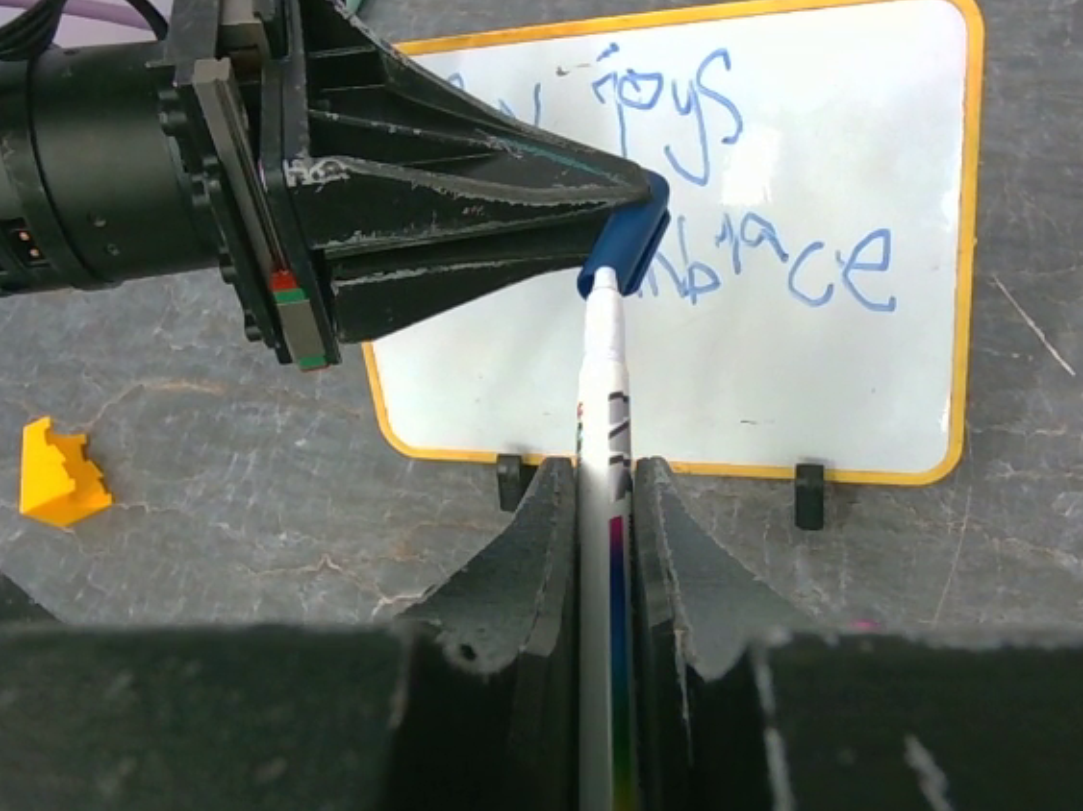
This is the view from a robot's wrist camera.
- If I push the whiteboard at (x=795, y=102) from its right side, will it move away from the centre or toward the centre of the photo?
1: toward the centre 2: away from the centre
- 1
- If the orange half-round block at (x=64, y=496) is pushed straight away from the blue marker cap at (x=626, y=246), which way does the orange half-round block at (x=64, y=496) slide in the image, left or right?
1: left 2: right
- 1
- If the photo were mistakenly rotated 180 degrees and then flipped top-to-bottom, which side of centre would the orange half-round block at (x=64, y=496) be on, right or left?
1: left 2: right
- 2
